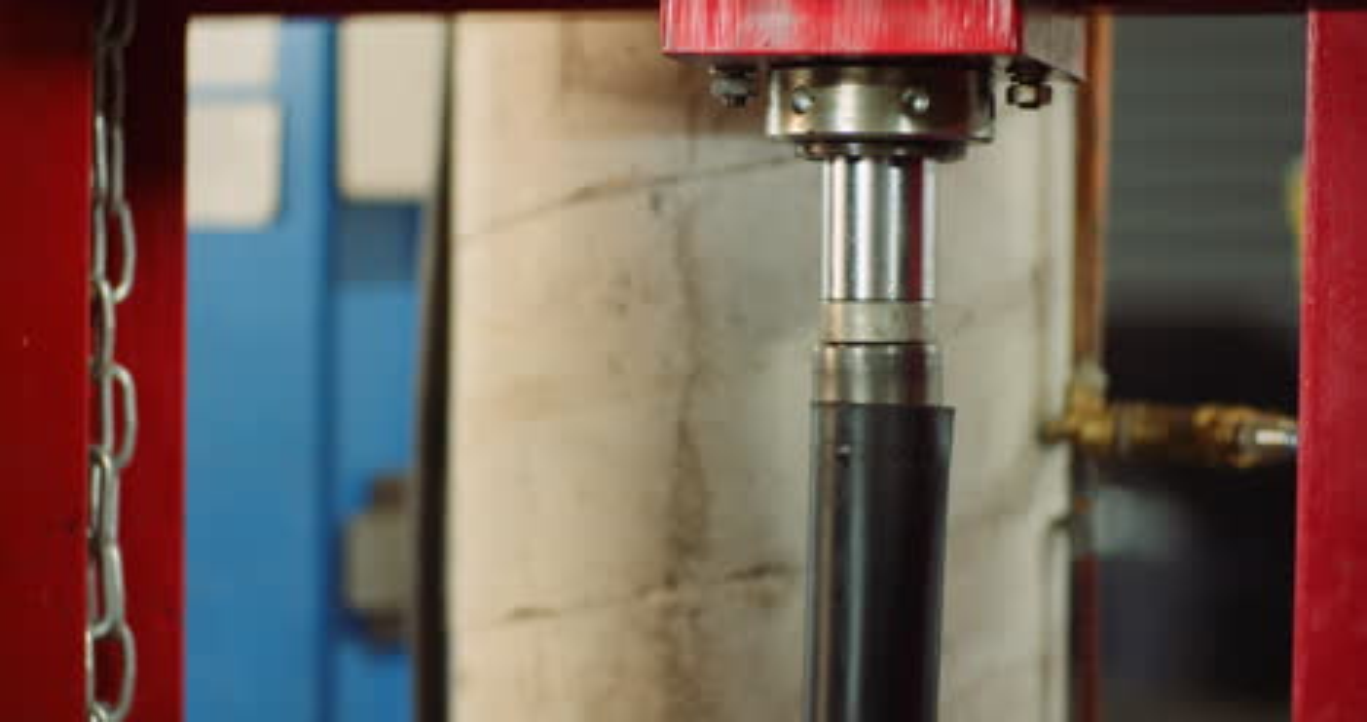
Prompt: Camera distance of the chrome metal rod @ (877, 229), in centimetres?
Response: 138.6 centimetres, roughly.

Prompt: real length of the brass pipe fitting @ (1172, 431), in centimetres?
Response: It comes to about 14.0 centimetres.

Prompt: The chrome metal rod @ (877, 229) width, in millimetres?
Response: About 45 millimetres across.

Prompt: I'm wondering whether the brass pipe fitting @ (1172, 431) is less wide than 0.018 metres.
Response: no

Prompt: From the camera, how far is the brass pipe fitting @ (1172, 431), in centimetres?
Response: Estimated at 185.3 centimetres.

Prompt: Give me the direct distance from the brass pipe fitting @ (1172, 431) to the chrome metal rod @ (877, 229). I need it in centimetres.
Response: Best guess: 51.6 centimetres.

